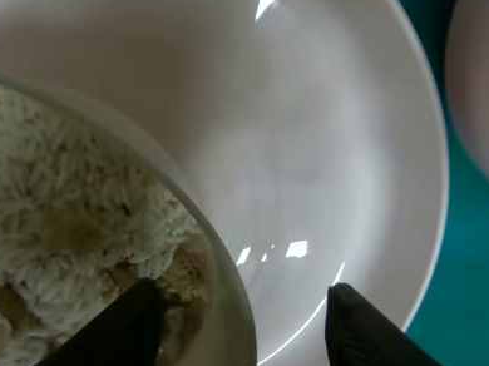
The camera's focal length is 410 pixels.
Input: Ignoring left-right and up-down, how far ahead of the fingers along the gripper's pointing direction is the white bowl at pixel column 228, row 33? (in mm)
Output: 37 mm
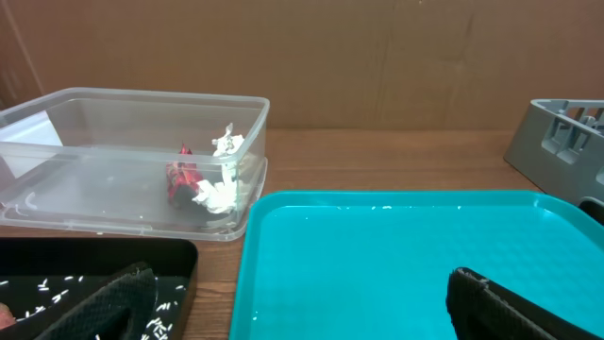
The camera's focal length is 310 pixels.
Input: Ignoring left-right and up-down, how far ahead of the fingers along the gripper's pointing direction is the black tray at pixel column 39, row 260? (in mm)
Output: 146 mm
